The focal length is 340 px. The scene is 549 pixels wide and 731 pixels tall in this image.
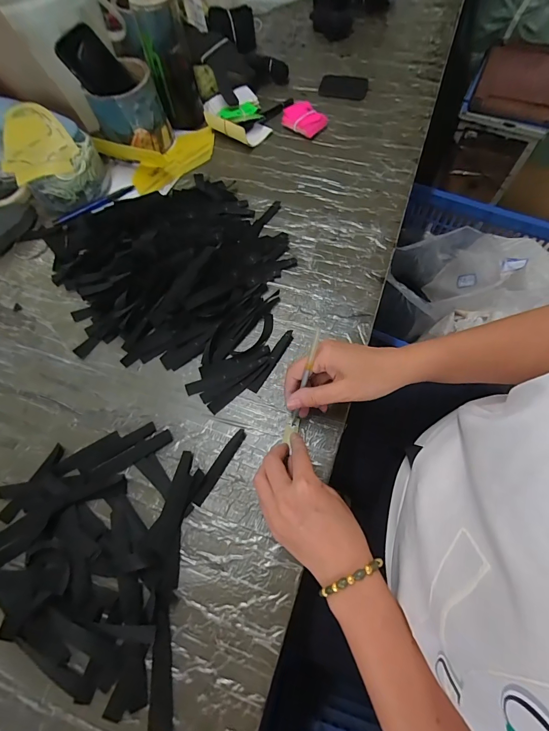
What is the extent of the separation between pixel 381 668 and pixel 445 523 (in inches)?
4.74

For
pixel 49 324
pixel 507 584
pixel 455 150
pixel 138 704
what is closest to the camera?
pixel 507 584

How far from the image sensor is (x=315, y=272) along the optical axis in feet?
1.564

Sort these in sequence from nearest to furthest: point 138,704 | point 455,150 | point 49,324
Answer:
point 138,704 < point 49,324 < point 455,150

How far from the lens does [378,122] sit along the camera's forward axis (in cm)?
59.3

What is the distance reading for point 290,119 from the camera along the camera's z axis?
0.601m

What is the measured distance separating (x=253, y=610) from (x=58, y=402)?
0.323m

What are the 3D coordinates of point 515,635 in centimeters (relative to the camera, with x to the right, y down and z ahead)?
(11.3, 12.7, 16.1)

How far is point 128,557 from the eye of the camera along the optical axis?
324 millimetres

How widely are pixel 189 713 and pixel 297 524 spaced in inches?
7.25

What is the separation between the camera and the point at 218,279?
1.502 ft

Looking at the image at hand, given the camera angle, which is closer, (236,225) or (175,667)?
(175,667)

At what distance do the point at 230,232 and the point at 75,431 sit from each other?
1.100ft

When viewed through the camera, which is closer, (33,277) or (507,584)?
(507,584)

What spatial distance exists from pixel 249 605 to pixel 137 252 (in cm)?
43.6

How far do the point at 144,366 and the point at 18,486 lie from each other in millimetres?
187

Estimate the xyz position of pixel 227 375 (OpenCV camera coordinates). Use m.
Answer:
(-0.058, 0.013, 0.420)

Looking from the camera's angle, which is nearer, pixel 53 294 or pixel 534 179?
pixel 53 294

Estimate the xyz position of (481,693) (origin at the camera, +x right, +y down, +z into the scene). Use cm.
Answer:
(10.2, 16.2, 16.8)

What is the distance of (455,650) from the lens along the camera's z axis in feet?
0.635

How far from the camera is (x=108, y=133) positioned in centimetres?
56.7

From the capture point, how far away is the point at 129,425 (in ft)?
1.326

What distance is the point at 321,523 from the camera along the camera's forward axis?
292mm
